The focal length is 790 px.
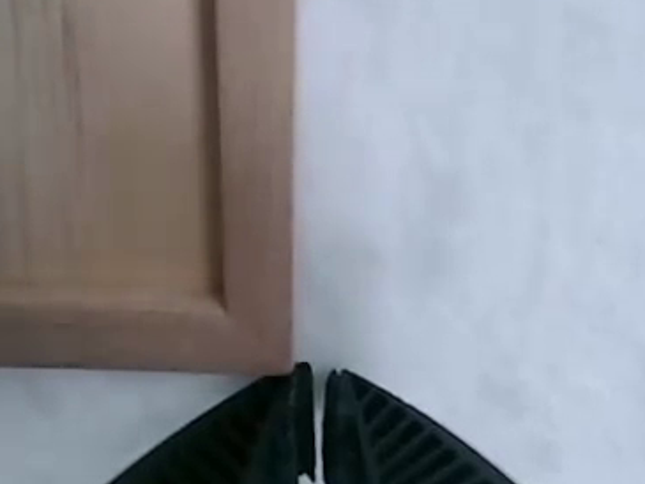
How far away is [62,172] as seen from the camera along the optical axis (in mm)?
112

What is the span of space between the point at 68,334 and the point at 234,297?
2.5cm

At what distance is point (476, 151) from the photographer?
0.364ft

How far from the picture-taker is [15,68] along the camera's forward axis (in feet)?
0.352

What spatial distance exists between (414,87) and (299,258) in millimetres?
30

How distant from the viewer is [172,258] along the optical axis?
0.115 meters

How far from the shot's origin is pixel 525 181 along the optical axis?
0.112m

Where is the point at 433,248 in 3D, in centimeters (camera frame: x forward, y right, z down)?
(11.6, 1.6, 0.1)

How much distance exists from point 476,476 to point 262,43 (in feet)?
0.203

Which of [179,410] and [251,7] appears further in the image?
[179,410]

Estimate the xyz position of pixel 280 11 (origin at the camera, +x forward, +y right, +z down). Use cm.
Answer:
(10.2, -0.5, -2.9)

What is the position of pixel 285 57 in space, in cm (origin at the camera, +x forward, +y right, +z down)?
(10.4, -0.5, -2.4)

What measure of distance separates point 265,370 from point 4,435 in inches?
1.81

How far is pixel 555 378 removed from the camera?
0.123 m

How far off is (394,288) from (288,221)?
2.0cm

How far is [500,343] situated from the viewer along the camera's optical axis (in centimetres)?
12.1

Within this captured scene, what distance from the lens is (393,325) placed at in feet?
0.396

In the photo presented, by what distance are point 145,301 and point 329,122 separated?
37 mm

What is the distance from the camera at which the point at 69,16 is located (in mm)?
105
